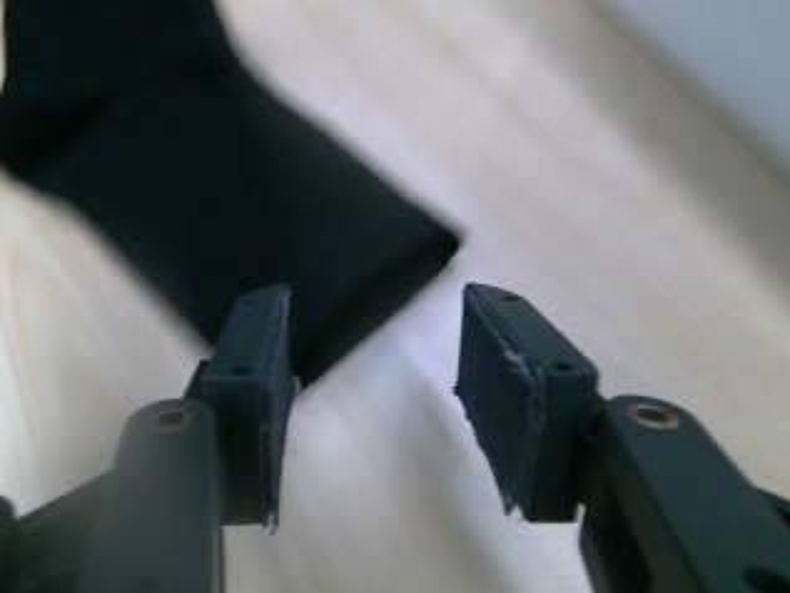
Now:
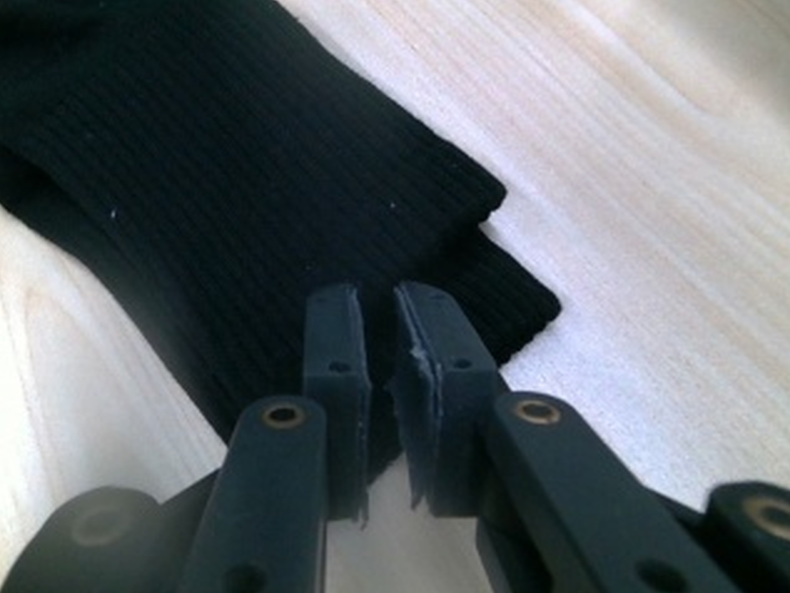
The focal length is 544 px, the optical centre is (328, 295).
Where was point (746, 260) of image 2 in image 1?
[597, 245]
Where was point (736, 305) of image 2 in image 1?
[588, 278]
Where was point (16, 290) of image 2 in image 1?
[4, 254]
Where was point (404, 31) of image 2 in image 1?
[347, 62]
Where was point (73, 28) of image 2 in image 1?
[67, 40]
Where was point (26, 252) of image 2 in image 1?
[14, 223]
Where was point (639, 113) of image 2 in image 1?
[524, 135]
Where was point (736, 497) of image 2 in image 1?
on the gripper
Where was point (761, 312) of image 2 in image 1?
[605, 284]
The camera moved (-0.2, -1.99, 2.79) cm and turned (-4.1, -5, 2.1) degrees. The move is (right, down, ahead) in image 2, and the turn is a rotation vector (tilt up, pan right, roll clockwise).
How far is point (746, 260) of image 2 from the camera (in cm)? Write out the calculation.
Same point in image 1: (597, 245)
Lens distortion: small
With the camera's turn undone = (597, 245) rotated by (4.1, 5, -2.1) degrees = (659, 191)
Disparity in x = 659 - 746 = -87 px
Pixels from centre = 659 - 328 = 331 px
Depth = (focal length * move right - pixels from centre * move ahead) / disparity = (544 * (-0.2) - 331 * 2.79) / (-87) = (-108.8 - 923.49) / (-87) = -1032.29 / (-87) = 11.9 cm
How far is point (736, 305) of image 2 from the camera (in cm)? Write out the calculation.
Same point in image 1: (588, 278)
Lens distortion: small
With the camera's turn undone = (588, 278) rotated by (4.1, 5, -2.1) degrees = (649, 226)
Disparity in x = 649 - 736 = -87 px
Pixels from centre = 649 - 328 = 321 px
Depth = (focal length * move right - pixels from centre * move ahead) / disparity = (544 * (-0.2) - 321 * 2.79) / (-87) = (-108.8 - 895.59) / (-87) = -1004.39 / (-87) = 11.5 cm
